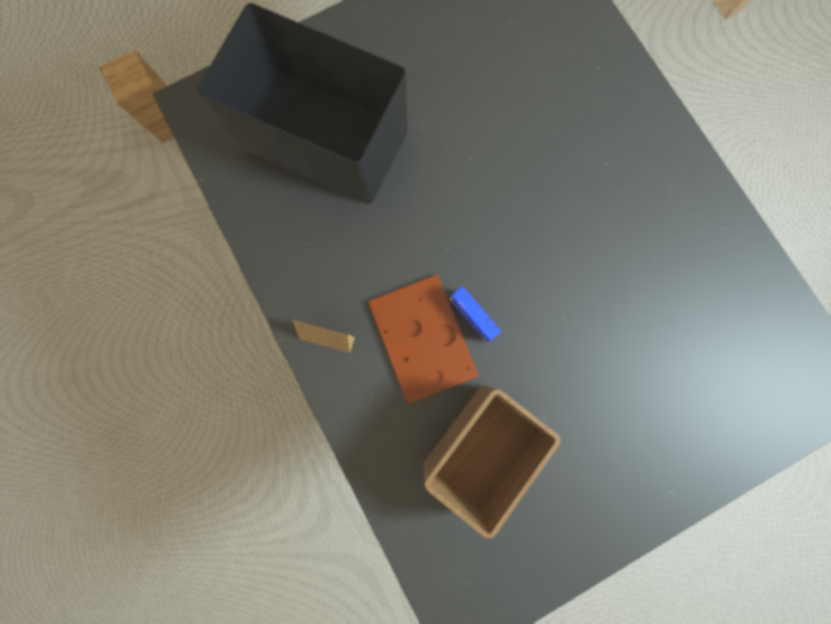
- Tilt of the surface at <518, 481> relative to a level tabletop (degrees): 89
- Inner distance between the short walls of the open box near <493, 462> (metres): 0.163
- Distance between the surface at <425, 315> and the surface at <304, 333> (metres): 0.207
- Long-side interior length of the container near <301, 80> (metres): 0.269
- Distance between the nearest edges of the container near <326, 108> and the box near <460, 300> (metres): 0.227
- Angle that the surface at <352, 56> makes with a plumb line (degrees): 0
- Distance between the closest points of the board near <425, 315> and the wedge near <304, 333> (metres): 0.046
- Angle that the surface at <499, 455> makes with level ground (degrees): 0
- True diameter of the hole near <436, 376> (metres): 0.024
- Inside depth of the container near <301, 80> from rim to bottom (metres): 0.148
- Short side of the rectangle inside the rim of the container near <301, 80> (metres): 0.165
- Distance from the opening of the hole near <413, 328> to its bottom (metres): 0.007
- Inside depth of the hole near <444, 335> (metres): 0.006
